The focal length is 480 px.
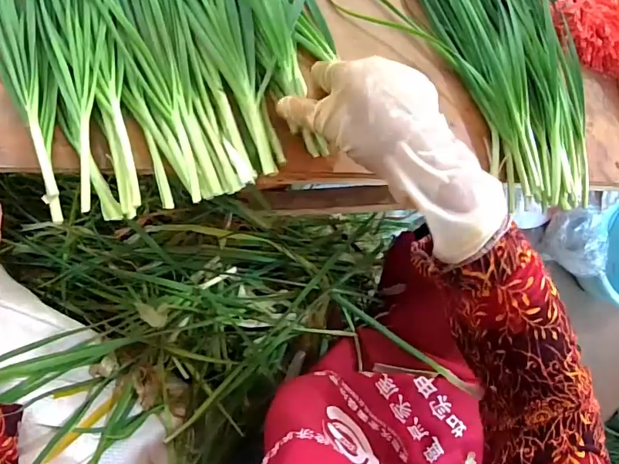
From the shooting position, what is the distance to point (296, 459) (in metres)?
0.243

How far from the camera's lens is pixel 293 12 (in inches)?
14.02

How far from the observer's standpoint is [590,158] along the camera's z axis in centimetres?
45.0

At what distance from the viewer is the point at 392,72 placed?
287 millimetres

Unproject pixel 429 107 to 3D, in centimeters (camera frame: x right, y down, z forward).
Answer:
(8.0, -7.5, 28.8)

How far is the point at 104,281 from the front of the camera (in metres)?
0.451

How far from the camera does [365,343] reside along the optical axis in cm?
46.9

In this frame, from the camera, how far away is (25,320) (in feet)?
1.035

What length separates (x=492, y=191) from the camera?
0.272 meters

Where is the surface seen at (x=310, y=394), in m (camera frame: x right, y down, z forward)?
(0.006, 0.116, 0.329)

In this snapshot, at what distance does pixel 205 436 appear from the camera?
408mm
